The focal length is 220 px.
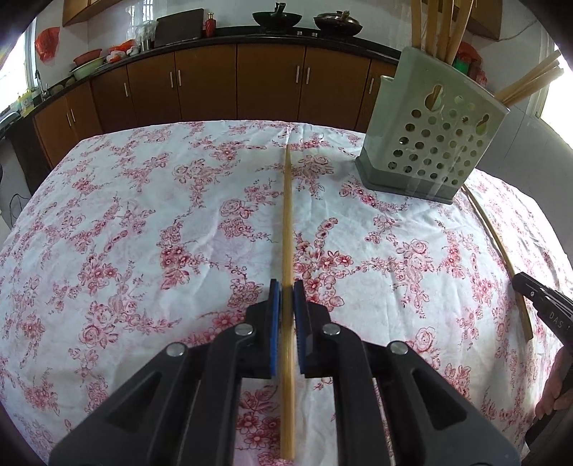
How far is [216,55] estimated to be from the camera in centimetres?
89.7

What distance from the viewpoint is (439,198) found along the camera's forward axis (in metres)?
0.212

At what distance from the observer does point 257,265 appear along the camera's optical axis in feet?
0.467

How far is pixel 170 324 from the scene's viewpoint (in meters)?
0.110

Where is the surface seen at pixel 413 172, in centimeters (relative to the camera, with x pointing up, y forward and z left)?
(6.2, 19.0, -12.9)

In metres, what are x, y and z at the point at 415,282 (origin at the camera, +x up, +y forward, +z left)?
(-0.037, 0.143, -0.098)

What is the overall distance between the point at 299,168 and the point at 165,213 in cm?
13.5

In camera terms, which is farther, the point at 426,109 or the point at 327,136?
the point at 327,136

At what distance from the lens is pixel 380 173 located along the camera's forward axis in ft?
0.643

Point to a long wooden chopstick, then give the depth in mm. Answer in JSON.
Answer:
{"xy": [287, 215], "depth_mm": 169}

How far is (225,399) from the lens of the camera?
44mm

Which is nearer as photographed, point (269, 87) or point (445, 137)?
point (445, 137)

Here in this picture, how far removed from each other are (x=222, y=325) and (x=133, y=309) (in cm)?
6.2

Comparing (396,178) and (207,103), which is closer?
(396,178)

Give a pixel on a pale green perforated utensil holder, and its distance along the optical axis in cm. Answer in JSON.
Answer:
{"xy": [426, 143], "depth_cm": 16.1}

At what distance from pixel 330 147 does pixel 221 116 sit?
4.103ft

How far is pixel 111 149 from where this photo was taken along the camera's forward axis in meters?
0.231

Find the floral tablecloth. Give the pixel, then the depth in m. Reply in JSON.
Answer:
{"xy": [143, 233], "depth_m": 0.148}

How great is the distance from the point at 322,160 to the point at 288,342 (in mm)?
188

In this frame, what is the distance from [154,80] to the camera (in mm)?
948
